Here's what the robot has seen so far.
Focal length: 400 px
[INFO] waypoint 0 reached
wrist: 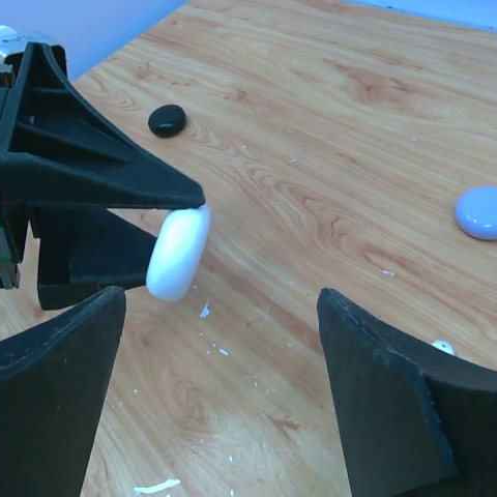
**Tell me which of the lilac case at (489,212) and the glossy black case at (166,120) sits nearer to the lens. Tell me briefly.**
The closer one is the lilac case.

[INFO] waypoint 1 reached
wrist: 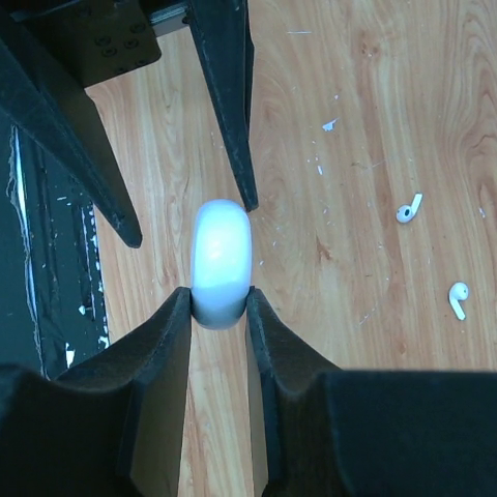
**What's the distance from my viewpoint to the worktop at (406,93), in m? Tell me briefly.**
Looks like 0.371 m.

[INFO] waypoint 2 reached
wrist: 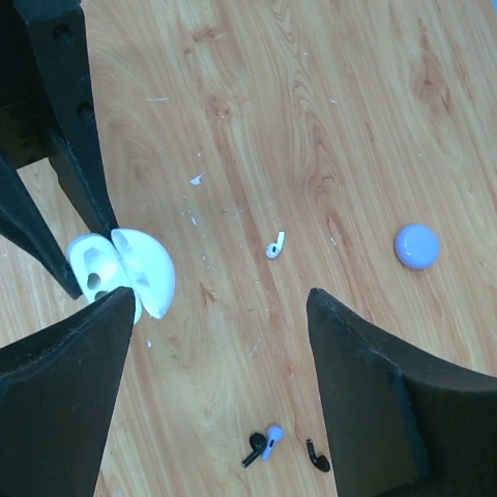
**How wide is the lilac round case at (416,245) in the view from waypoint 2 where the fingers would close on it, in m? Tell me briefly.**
Maybe 0.050 m.

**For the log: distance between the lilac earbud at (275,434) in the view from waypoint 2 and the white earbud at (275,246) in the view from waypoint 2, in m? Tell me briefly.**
I'd say 0.180 m.

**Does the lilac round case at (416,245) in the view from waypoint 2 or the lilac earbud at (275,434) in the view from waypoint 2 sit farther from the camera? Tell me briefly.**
I'd go with the lilac round case.

